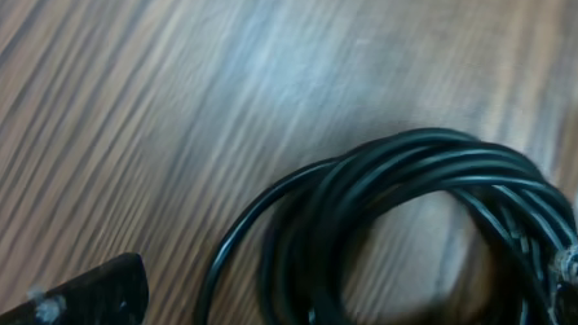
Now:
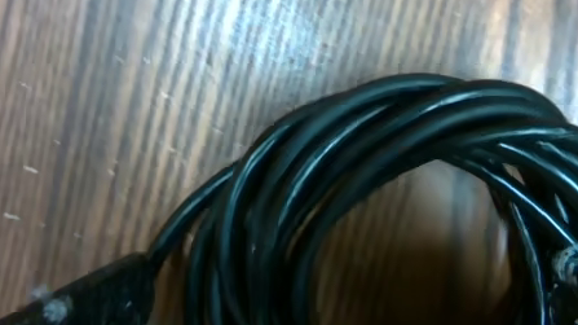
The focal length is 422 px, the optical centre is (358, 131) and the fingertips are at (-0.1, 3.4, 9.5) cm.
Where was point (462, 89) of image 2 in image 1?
[477, 146]
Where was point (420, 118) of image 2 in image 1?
[446, 160]
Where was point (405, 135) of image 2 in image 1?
[433, 170]
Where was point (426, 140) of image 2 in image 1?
[447, 176]
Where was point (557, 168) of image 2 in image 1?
[533, 209]
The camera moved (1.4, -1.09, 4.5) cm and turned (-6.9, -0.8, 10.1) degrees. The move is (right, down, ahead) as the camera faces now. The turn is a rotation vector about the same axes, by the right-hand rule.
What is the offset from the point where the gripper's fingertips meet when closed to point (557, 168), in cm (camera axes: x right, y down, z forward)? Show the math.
In image 1: (533, 209)
Lens distortion: small
Without the rotation = (533, 209) rotated by (6.9, 0.8, -10.1) degrees = (545, 126)
Shift in y = 126 - 168 = -42 px
Pixels from centre = 126 - 131 = -5 px
Depth = (focal length * move down - pixels from centre * move ahead) / shift = (422 * (-1.09) - (-5) * 4.5) / (-42) = (-459.98 - (-22.5)) / (-42) = -437.48 / (-42) = 10.4 cm
Right of the camera = (x - centre x) * depth / focal length = (557 - 358) * 10.4 / 422 = 4.9 cm
Down from the camera = (y - centre y) * depth / focal length = (168 - 131) * 10.4 / 422 = 0.9 cm
From the fingertips = (right, down, depth) - fingertips = (4.9, 0.9, 10.4) - (-0.1, 3.4, 9.5) = (5.0, -2.5, 0.9) cm
Between the fingers? no
